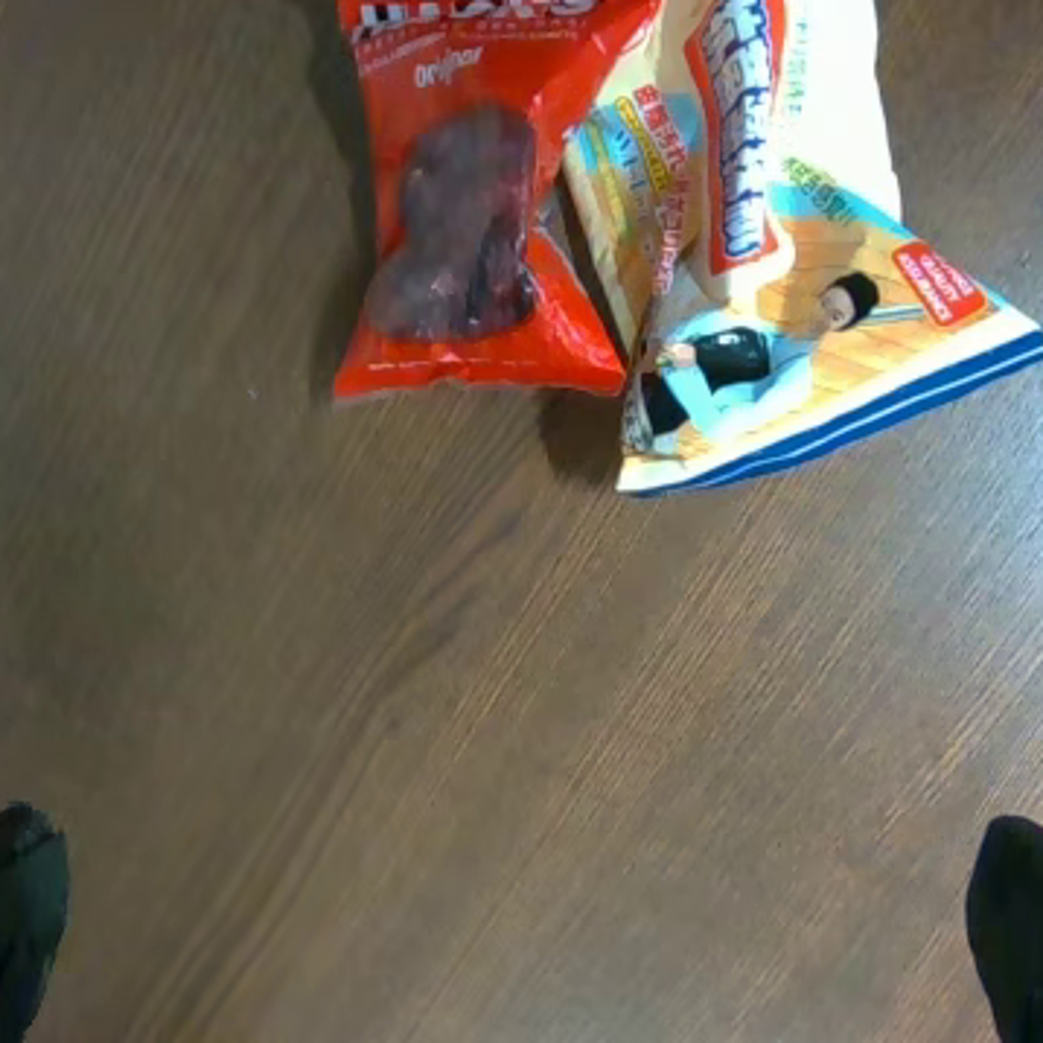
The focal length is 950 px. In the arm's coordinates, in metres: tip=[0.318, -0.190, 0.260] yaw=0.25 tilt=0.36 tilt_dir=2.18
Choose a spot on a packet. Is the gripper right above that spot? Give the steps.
Packet: pixel (808, 330)
Where the gripper would land: (610, 544)
Offset right in the picture ≈ 0.061 m
Offset up in the picture ≈ 0.074 m
Picture right, in the arm's axes = (cos(yaw), sin(yaw)) = (cos(0.25), sin(0.25)) = (0.969, 0.247)
Picture up, in the arm's axes = (-sin(yaw), cos(yaw)) = (-0.247, 0.969)
Move = offset right × picture right + offset up × picture up = 0.061 × (0.969, 0.247) + 0.074 × (-0.247, 0.969) = (0.041, 0.087) m
Goal = tip + move = (0.318, -0.190) + (0.041, 0.087) = (0.359, -0.103) m
Length of the move = √(0.041² + 0.087²) = 0.096 m
Lined up (within 0.02 m)? 0.096 ≥ 0.02, so no
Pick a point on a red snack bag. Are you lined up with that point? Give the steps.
Red snack bag: pixel (485, 68)
Where the gripper would land: (610, 544)
Offset right in the picture ≈ -0.038 m
Offset up in the picture ≈ 0.153 m
Picture right, in the arm's axes = (cos(yaw), sin(yaw)) = (cos(0.25), sin(0.25)) = (0.969, 0.247)
Picture up, in the arm's axes = (-sin(yaw), cos(yaw)) = (-0.247, 0.969)
Move = offset right × picture right + offset up × picture up = -0.038 × (0.969, 0.247) + 0.153 × (-0.247, 0.969) = (-0.075, 0.139) m
Goal = tip + move = (0.318, -0.190) + (-0.075, 0.139) = (0.243, -0.051) m
Length of the move = √((-0.075)² + 0.139²) = 0.158 m
Lined up (within 0.02 m)? 0.158 ≥ 0.02, so no
